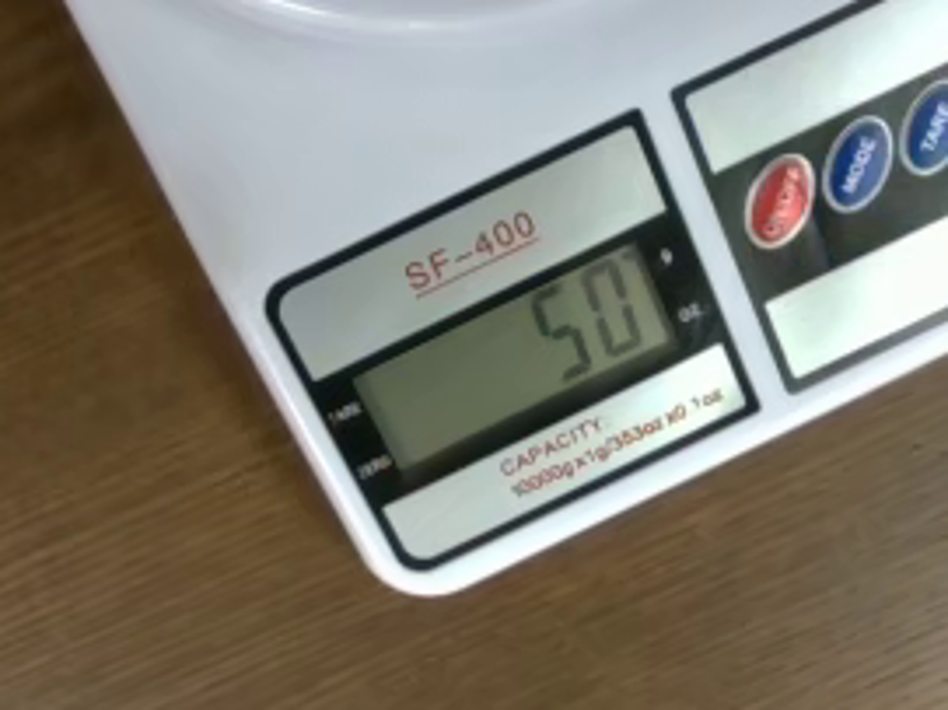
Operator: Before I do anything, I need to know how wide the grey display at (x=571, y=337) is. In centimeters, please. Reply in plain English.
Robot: The estimated width of the grey display at (x=571, y=337) is 1.7 cm.
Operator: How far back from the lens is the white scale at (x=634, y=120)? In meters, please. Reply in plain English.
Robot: The z-distance from the camera to the white scale at (x=634, y=120) is 0.181 m.
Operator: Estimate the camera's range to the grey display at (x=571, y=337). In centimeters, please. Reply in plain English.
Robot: The estimated depth of the grey display at (x=571, y=337) from the camera is 19.0 cm.
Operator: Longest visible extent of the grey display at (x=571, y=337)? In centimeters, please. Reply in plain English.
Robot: The longest side of the grey display at (x=571, y=337) is approximately 5.1 cm.
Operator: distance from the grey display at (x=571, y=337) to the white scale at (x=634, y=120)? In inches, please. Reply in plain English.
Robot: From the grey display at (x=571, y=337) to the white scale at (x=634, y=120) it is 1.4 in.
